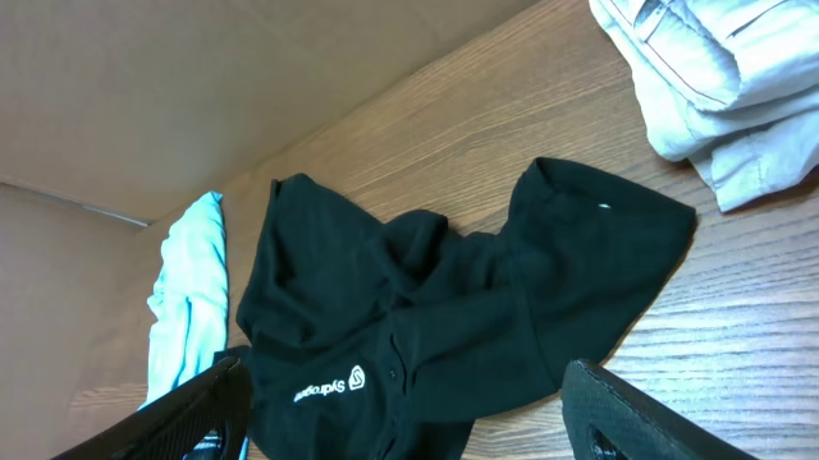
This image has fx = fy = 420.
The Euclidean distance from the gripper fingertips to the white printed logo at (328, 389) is 35.6cm.
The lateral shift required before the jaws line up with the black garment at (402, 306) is 0.4cm left.
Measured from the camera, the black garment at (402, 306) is 34.7cm away.
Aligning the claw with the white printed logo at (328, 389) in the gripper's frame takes 8.0cm left and 25.0cm down.
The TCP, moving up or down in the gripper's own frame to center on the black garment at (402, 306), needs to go 13.2cm down.
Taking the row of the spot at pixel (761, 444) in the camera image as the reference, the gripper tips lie above it.
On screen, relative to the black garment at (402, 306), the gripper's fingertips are lower.
